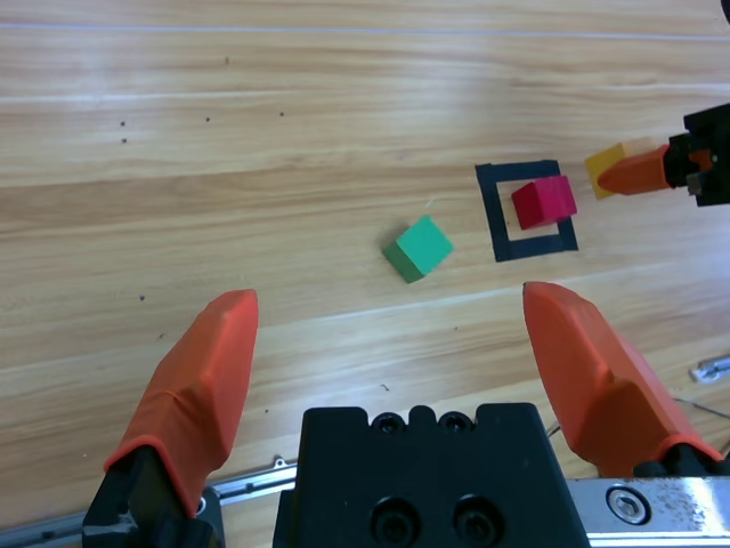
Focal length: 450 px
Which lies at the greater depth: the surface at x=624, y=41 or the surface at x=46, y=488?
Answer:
the surface at x=624, y=41
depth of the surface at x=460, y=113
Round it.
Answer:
47 centimeters
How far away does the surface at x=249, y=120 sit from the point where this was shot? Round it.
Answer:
41 centimeters
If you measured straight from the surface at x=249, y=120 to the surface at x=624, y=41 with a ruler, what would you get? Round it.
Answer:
47 centimeters
